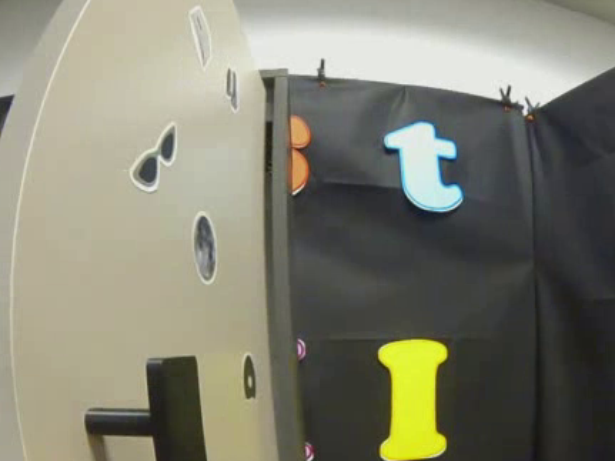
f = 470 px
Between the spot at (500,43) and the spot at (498,314), the one closer to the camera is the spot at (498,314).
The distance between the lens and the spot at (314,190) is ninety-four centimetres.
The spot at (602,106) sits eighty-three centimetres from the camera.
In the depth comparison of the spot at (283,53) and the spot at (408,431), the closer one is the spot at (408,431).
The distance between the lens and the spot at (258,116) is forty-seven centimetres.
